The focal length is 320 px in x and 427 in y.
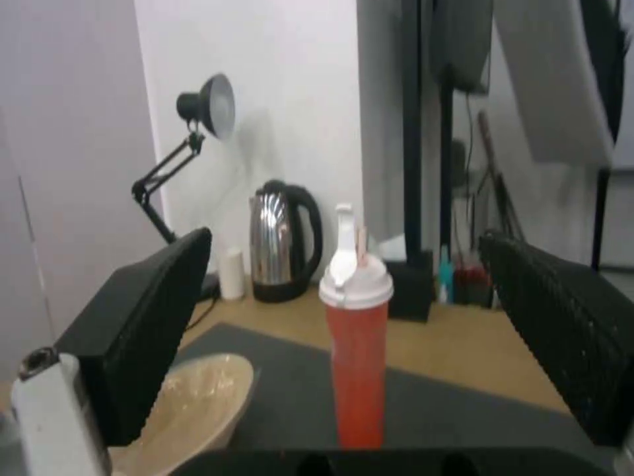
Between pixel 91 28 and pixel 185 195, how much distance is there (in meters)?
0.494

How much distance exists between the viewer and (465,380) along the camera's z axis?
20.69 inches

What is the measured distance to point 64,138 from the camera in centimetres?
102.3

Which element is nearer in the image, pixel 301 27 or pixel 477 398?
pixel 477 398

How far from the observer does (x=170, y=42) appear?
3.480 ft

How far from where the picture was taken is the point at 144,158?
1181mm

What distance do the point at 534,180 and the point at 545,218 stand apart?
9.46 inches

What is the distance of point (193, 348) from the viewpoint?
26.46 inches

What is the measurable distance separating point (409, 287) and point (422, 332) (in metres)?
0.074

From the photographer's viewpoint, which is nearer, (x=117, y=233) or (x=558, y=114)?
(x=117, y=233)

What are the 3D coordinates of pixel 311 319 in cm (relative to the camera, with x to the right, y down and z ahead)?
(-1.5, 14.8, 74.9)

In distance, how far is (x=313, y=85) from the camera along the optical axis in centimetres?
83.2

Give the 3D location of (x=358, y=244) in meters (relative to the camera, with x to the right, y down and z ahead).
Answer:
(0.047, 0.009, 0.372)

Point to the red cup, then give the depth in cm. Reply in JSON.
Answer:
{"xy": [356, 350], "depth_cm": 36.2}

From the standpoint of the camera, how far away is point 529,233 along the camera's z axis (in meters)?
2.554

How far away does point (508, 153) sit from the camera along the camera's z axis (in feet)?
8.287

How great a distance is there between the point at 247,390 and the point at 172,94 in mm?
941

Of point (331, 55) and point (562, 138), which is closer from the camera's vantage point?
point (331, 55)
